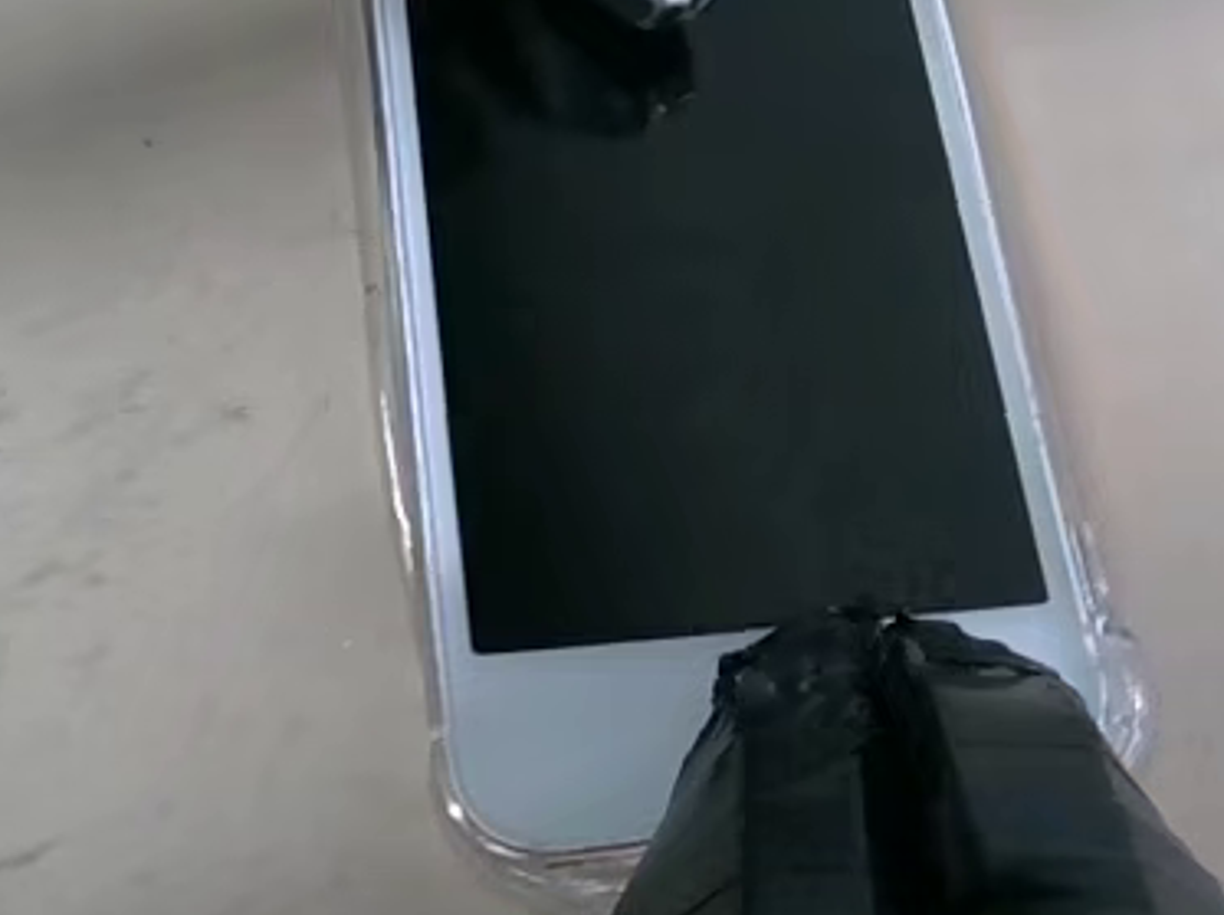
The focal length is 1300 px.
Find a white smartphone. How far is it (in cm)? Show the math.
Pixel: (703, 372)
Endpoints: (374, 344), (993, 213)
Size in the image = sqrt((993 - 374)^2 + (344 - 213)^2) = 633 px
Actual size: about 5.9 cm
Distance from the camera = focal length * actual size / size in the image = 1300 * 5.9 / 633 = 12.1 cm
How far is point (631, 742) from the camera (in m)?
0.10
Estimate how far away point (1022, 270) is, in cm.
12.5
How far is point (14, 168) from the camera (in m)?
0.12
